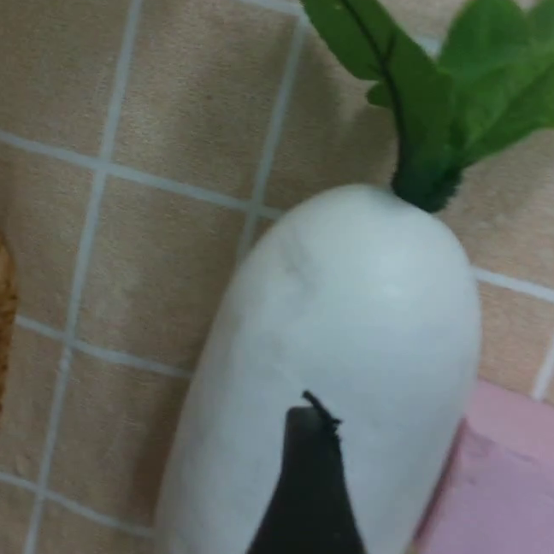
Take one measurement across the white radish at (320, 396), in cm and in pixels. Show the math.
Physical size ≈ 5.2 cm
Edge pixels: (202, 353), (450, 444)
Size in the image = √((450 - 202)² + (444 - 353)²) = 264 px
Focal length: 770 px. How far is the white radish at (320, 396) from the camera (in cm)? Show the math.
Distance = focal length × physical size / size in the image = 770 × 5.2 / 264 = 15.2 cm
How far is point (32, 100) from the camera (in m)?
0.194
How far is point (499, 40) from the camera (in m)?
0.162
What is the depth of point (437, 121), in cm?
14.3
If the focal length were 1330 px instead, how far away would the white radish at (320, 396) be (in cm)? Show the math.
Distance = focal length × physical size / size in the image = 1330 × 5.2 / 264 = 26.2 cm
